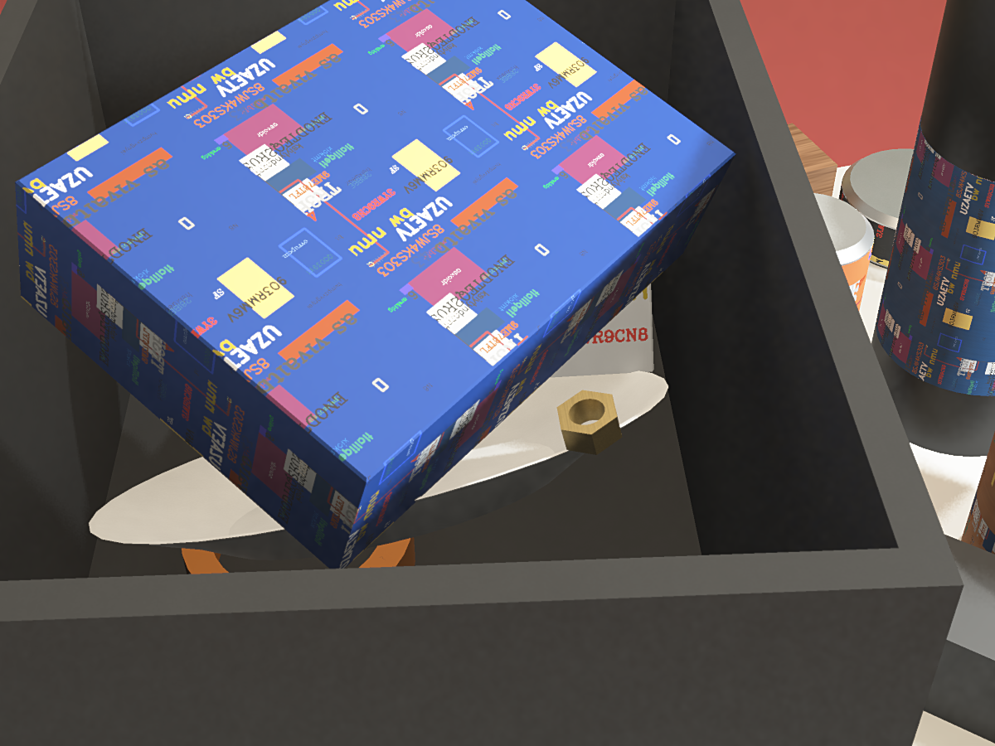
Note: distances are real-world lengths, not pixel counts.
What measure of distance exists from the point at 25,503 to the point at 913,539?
0.342m

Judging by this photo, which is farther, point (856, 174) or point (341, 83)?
point (856, 174)

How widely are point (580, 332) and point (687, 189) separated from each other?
2.44 inches

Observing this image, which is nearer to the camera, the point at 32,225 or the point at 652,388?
the point at 32,225

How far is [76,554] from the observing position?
0.610 meters

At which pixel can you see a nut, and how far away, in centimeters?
(588,411), 48.0 centimeters

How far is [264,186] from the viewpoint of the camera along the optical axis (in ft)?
1.452

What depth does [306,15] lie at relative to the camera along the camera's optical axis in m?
0.492

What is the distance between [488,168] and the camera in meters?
0.470

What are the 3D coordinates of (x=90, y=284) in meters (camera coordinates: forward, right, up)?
(0.428, -0.123, 0.027)

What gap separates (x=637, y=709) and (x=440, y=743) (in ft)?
0.174

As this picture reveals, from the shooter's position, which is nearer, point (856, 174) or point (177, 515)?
point (177, 515)

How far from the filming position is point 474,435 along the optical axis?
0.461 meters

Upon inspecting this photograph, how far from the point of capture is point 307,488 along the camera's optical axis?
41.4cm

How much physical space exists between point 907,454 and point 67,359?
14.76 inches

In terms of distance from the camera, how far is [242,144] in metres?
0.450

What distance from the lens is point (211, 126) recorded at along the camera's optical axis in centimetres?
45.2

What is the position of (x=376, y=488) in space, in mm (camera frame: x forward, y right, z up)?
(403, -35, -33)
